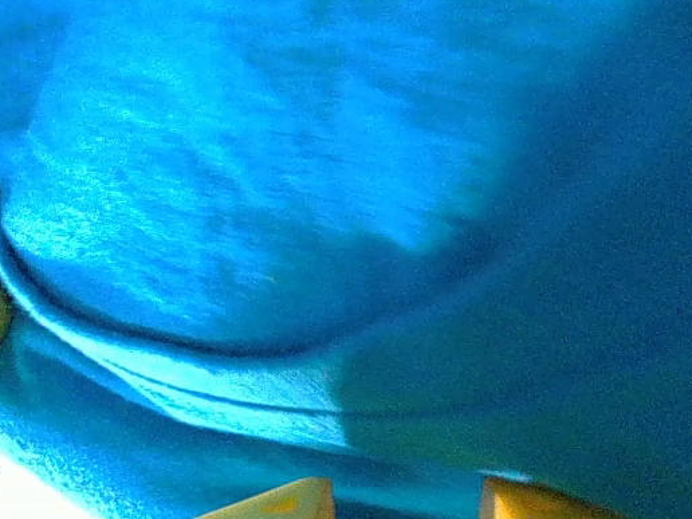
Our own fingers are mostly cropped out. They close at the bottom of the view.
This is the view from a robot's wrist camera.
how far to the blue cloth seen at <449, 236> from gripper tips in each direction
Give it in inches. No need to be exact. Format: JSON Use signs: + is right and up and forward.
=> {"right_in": 0, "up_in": 2, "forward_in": 0}
